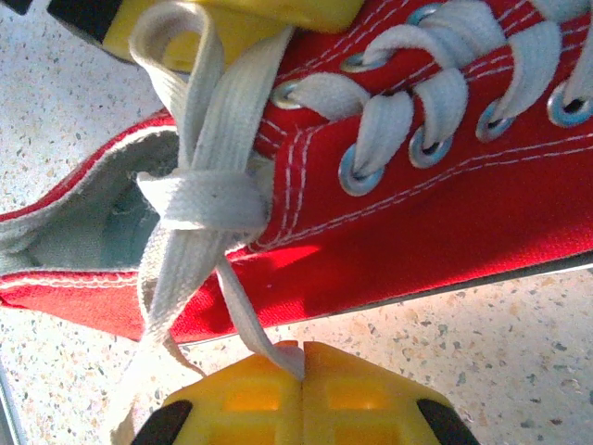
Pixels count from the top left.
**How far is the knot located at (192,199) displaced sideways from the gripper fingers, in centimetres?**
1.8 cm to the left

**In the wrist-mounted camera's picture, how far above or below the tool's aim does the knot located at (192,199) appear, in centimetres?**
5.1 cm up

